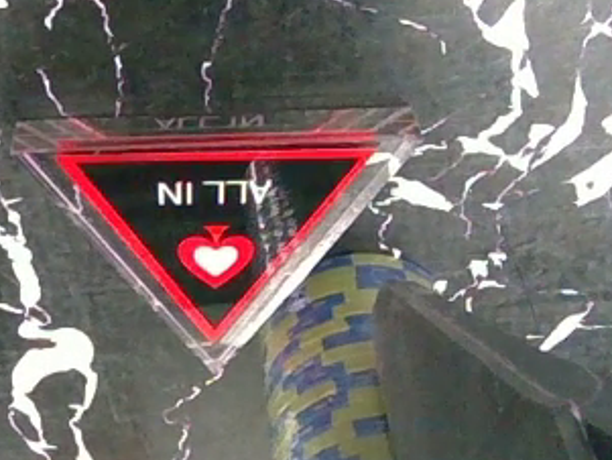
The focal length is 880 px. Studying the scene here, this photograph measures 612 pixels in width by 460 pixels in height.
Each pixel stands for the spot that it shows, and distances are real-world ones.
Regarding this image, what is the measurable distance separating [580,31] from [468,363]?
7.1 centimetres

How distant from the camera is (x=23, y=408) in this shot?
0.677ft

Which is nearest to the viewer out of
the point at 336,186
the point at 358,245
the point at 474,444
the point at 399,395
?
the point at 474,444

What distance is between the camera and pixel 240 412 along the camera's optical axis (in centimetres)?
21.5

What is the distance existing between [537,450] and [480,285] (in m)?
0.101

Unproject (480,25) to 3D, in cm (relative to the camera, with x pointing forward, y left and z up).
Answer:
(15.3, -2.8, 3.4)

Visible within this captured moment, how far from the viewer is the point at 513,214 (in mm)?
183

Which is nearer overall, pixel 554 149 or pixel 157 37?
pixel 157 37

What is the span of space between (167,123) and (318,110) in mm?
27

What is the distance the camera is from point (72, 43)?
0.144 m

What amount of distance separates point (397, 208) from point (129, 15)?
0.066 meters

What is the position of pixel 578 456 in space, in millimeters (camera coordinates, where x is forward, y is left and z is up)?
(87, -24, -21)

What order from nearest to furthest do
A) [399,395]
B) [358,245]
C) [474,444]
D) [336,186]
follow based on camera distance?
1. [474,444]
2. [399,395]
3. [336,186]
4. [358,245]

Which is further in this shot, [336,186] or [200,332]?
[200,332]

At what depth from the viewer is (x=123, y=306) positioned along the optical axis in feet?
0.614

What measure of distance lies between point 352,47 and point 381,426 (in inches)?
2.49

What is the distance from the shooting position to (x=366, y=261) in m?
0.181

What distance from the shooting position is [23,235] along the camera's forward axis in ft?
0.558

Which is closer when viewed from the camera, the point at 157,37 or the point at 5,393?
the point at 157,37

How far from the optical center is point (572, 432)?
0.089 metres

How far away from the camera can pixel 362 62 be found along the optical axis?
15.4 cm

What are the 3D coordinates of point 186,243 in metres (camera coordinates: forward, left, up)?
(0.167, 0.023, -0.002)

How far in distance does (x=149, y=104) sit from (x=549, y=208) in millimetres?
81
